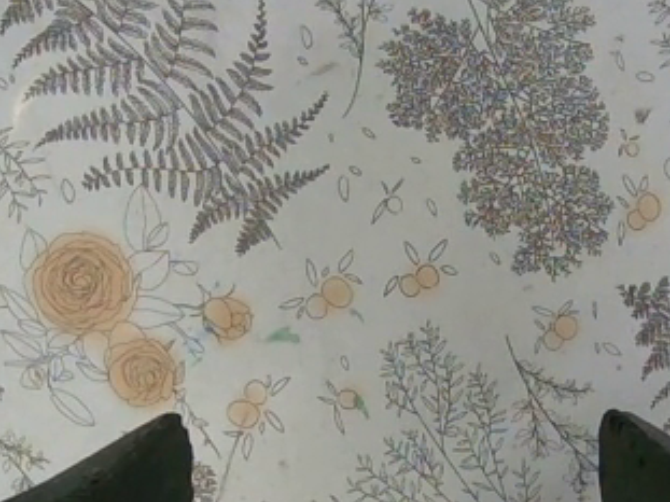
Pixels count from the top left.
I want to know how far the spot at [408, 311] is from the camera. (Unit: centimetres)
around 33.9 cm
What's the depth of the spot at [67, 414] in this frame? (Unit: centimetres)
around 33.5 cm
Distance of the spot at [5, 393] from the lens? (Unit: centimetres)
around 33.4 cm
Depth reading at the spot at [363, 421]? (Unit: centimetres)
around 33.8 cm
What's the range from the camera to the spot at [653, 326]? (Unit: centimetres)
around 34.2 cm
